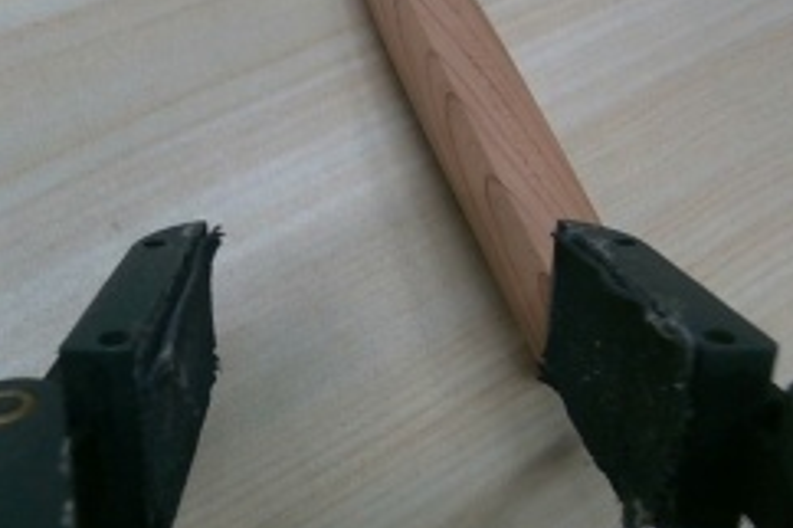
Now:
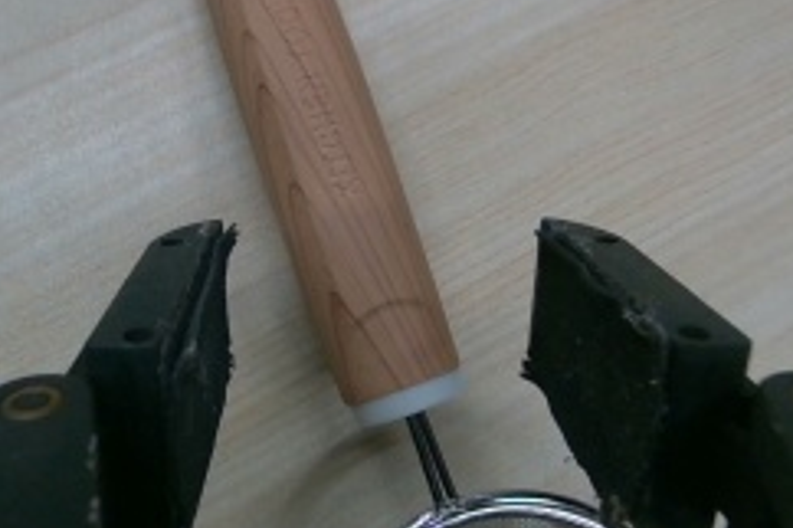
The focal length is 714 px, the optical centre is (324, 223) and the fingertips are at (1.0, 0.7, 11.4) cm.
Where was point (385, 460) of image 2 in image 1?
[577, 476]
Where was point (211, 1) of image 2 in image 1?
[383, 39]
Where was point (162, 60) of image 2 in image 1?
[334, 93]
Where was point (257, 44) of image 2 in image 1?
[441, 60]
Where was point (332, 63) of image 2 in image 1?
[511, 76]
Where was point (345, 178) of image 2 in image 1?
[541, 171]
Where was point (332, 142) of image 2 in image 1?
[523, 139]
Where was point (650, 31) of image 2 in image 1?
[762, 73]
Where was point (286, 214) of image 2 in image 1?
[483, 209]
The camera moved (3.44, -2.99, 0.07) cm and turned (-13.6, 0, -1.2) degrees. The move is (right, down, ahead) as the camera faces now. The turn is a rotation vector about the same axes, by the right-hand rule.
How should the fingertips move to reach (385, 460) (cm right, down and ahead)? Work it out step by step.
In image 1: (577, 476)
Lens distortion: small
With the camera's turn undone = (577, 476) rotated by (13.6, 0, 1.2) degrees = (560, 302)
Shift in x = 560 - 385 = 175 px
Pixels from centre = 560 - 324 = 236 px
Depth = (focal length * move right - pixels from centre * move ahead) / shift = (714 * 3.44 - 236 * 0.07) / 175 = (2456.16 - 16.52) / 175 = 2439.64 / 175 = 13.9 cm
Right of the camera = (x - centre x) * depth / focal length = (385 - 324) * 13.9 / 714 = 1.2 cm
Down from the camera = (y - centre y) * depth / focal length = (460 - 223) * 13.9 / 714 = 4.6 cm
Offset = (right, down, depth) - fingertips = (1.2, 4.6, 13.9) - (1.0, 0.7, 11.4) = (0.2, 3.9, 2.5) cm
Between the fingers? no
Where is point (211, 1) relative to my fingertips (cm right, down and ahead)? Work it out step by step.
In image 1: (383, 39)
Lens distortion: small
With the camera's turn undone = (383, 39) rotated by (13.6, 0, 1.2) degrees = (395, -156)
Shift in x = 395 - 211 = 184 px
Pixels from centre = 395 - 324 = 71 px
Depth = (focal length * move right - pixels from centre * move ahead) / shift = (714 * 3.44 - 71 * 0.07) / 184 = (2456.16 - 4.97) / 184 = 2451.19 / 184 = 13.3 cm
Right of the camera = (x - centre x) * depth / focal length = (211 - 324) * 13.3 / 714 = -2.1 cm
Down from the camera = (y - centre y) * depth / focal length = (1 - 223) * 13.3 / 714 = -4.1 cm
Offset = (right, down, depth) - fingertips = (-2.1, -4.1, 13.3) - (1.0, 0.7, 11.4) = (-3.1, -4.8, 1.9) cm
Between the fingers? no
